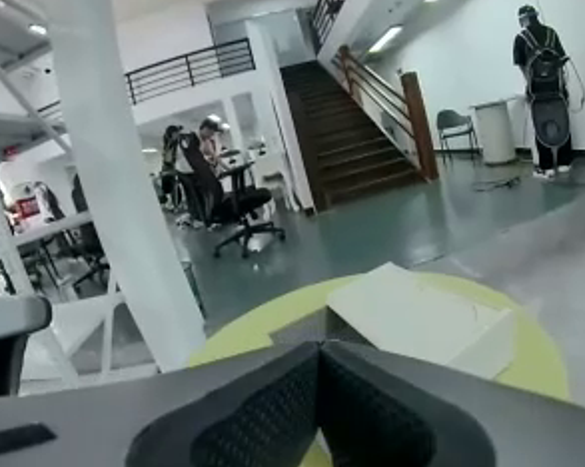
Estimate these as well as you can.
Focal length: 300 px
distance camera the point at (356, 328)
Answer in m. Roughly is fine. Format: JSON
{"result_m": 0.40}

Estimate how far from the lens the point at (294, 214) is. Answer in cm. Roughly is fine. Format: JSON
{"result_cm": 349}

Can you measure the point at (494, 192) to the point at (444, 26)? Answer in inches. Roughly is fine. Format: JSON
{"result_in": 120}

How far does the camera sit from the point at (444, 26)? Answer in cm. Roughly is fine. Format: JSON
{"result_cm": 349}

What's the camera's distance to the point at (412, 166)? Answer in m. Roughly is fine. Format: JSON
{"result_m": 3.51}

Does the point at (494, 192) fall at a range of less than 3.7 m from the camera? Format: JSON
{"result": true}

